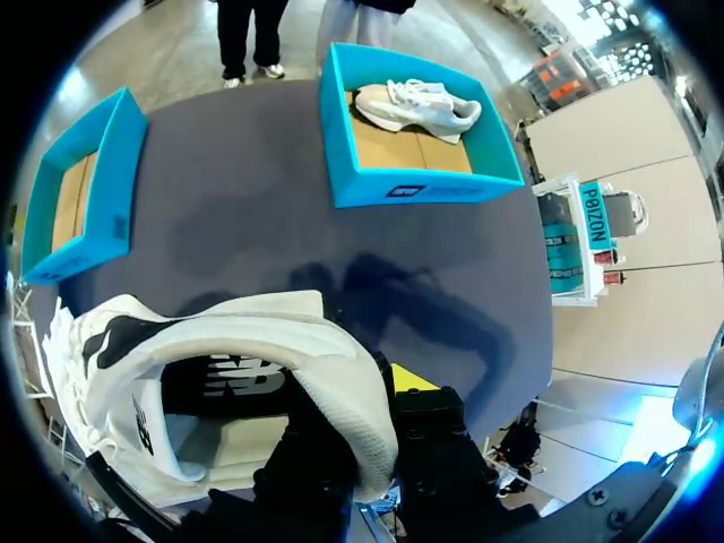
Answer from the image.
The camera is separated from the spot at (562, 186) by 107.9 centimeters.
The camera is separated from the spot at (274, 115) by 35.8 centimeters.
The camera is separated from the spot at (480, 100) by 41.8 centimeters.
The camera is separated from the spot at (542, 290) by 63.3 centimeters.
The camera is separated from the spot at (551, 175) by 172.0 centimeters.
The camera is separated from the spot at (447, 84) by 40.9 centimeters.
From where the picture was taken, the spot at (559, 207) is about 124.0 centimeters away.
